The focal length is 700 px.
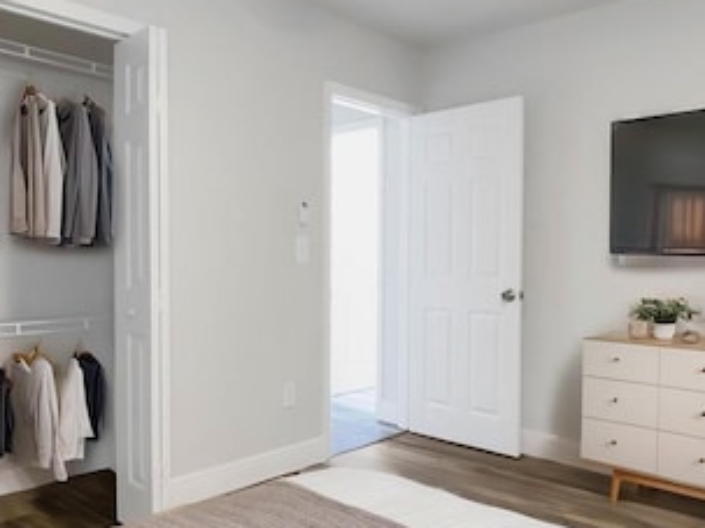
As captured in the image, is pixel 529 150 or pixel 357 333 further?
pixel 357 333

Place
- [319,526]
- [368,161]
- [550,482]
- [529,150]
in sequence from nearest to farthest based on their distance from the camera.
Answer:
[319,526]
[550,482]
[529,150]
[368,161]

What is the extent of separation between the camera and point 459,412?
4319 millimetres

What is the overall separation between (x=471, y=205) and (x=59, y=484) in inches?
111

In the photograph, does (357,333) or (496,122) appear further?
(357,333)

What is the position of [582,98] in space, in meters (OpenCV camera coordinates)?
(1.30, -0.91, 4.08)

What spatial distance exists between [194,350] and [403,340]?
1807mm

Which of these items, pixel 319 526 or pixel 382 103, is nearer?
pixel 319 526

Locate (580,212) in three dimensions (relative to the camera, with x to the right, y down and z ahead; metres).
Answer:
(1.31, -0.27, 4.06)

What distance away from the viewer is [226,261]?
139 inches

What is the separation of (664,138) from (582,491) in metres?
1.85

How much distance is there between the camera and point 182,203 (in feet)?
10.9

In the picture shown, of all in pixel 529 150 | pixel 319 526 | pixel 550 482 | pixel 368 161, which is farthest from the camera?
pixel 368 161

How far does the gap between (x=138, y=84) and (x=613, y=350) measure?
2.53m

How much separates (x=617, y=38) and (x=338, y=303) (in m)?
3.60

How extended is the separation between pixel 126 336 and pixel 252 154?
1118 millimetres

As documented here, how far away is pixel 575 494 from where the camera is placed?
11.2ft

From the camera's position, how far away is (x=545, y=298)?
4.18m

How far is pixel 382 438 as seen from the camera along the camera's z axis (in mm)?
4543

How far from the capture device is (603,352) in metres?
3.41

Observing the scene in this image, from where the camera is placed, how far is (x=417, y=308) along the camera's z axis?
15.1 feet

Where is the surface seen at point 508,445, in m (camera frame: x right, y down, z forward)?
(0.92, 1.09, 4.05)

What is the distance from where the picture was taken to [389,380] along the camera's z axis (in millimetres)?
5000
